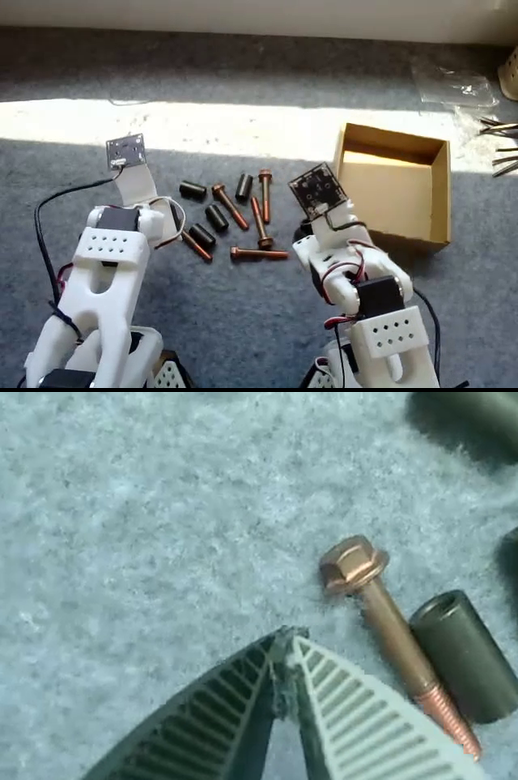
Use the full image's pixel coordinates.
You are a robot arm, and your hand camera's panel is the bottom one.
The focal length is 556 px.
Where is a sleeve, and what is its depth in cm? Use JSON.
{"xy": [469, 655], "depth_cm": 15.0}
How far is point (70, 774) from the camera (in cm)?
16.0
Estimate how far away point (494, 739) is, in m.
0.17
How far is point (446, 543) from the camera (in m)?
0.16
